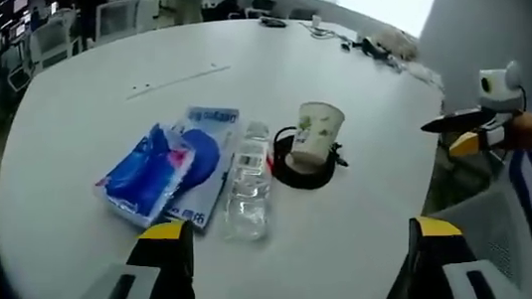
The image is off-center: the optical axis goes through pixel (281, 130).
Question: Report the vector from the camera to the blue-and-white package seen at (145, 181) as three numbers in cm, with axes x right, y up, z backward.
Answer: (-17.0, -5.5, -19.1)

Question: Using the camera axes x right, y up, z backward, what are the x, y, z coordinates of the paper cup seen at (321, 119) in cm?
Answer: (3.9, 2.0, -30.5)

